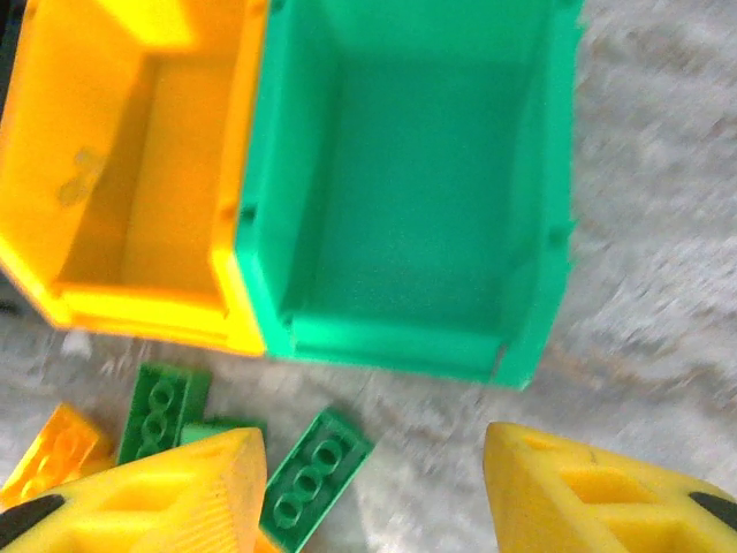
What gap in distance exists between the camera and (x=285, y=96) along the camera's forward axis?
18.1 cm

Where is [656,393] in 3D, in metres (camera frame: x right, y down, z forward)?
(0.135, 0.055, 0.210)

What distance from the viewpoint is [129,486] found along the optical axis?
69 millimetres

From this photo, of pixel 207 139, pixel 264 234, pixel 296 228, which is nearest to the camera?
pixel 264 234

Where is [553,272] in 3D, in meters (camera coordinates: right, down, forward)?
(0.062, -0.002, 0.152)

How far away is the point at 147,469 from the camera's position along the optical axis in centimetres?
7.2

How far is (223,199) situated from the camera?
176 millimetres

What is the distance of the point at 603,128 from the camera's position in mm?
229

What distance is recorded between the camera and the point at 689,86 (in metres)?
0.224

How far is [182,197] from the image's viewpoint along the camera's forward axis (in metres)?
0.265

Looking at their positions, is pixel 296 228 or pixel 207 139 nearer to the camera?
pixel 296 228

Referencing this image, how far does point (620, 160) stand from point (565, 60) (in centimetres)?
8.9

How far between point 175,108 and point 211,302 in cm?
13.9

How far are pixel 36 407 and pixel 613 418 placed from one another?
326 mm

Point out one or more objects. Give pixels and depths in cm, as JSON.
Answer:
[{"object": "green bin", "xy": [415, 196], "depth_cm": 24.0}, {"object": "green lego", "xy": [313, 470], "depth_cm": 21.3}]

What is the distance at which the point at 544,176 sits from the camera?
0.511ft

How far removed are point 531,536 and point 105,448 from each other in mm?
253

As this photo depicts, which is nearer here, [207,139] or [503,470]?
[503,470]
